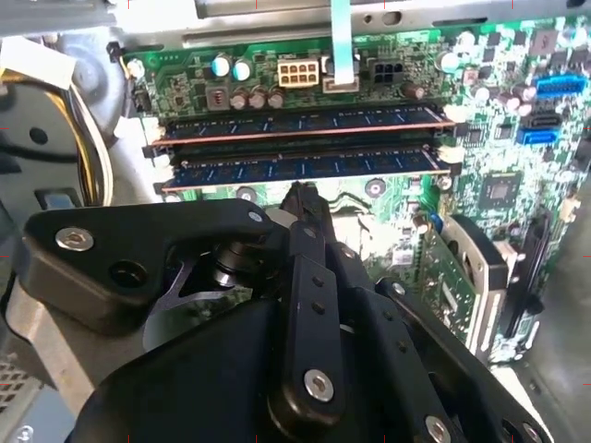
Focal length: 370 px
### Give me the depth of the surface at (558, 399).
Its depth is about 25 centimetres.

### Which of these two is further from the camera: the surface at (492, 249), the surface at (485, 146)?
The surface at (485, 146) is deeper.

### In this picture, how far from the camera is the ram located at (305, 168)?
About 18 centimetres from the camera.

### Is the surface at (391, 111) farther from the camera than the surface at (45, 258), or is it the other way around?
Looks like the surface at (391, 111).

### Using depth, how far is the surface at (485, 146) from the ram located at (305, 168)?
I'd say 10 centimetres.

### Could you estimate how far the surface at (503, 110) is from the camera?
Looks like 19 centimetres.

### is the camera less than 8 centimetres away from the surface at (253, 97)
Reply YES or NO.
NO.

